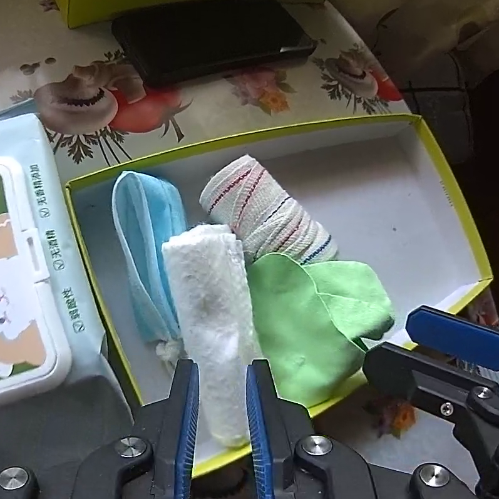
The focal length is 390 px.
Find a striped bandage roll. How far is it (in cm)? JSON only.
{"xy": [259, 205], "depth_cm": 18.9}
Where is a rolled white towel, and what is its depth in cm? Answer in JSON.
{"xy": [210, 292], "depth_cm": 16.8}
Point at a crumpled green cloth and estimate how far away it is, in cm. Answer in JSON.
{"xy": [308, 317], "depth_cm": 18.7}
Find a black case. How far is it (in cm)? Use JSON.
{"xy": [215, 35], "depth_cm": 25.7}
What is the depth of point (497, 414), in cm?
8.8
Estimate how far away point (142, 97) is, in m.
0.24
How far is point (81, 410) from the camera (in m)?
0.14
